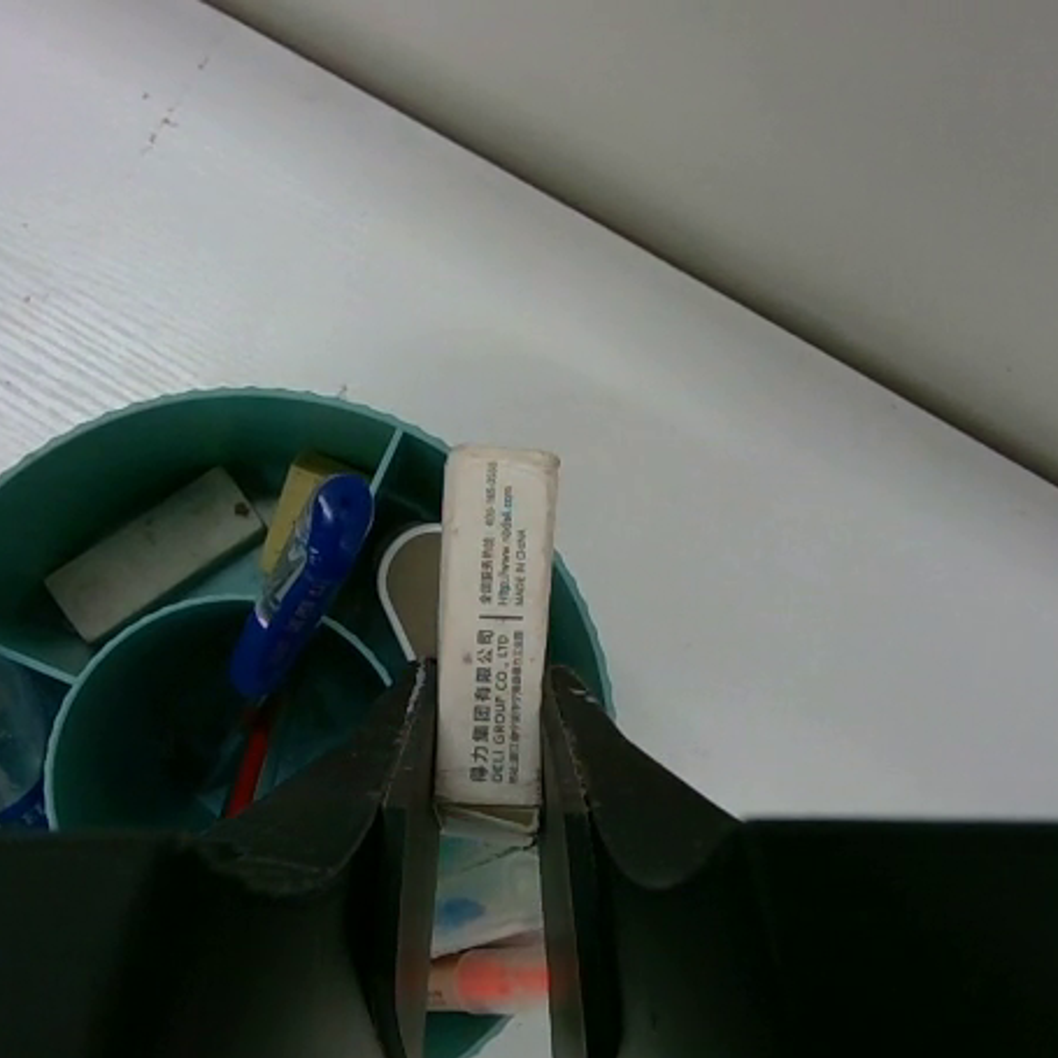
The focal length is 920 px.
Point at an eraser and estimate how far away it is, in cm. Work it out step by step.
Position in the image: (208, 522)
Edges: (63, 613), (245, 498)
Size in pixels = √((245 - 63)² + (613 - 498)²) = 215 px
Real size ≈ 5.3 cm
Distance from the camera = focal length · real size / size in pixels = 920 · 5.3 / 215 = 22.7 cm
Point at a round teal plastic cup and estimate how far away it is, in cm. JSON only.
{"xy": [119, 463], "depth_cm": 20.4}
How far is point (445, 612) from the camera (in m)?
0.12
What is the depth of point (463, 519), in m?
0.13
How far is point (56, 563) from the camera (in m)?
0.23
